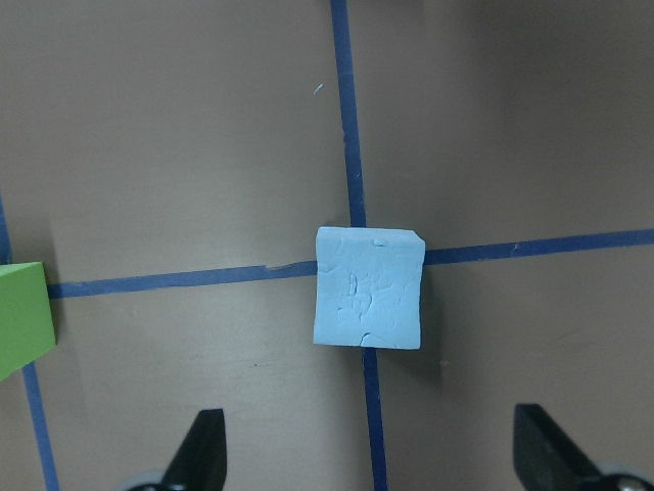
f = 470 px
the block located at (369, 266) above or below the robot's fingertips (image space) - above
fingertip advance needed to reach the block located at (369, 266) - 10 cm
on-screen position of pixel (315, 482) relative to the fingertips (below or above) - below
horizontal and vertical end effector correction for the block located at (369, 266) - 1 cm to the right; 4 cm up
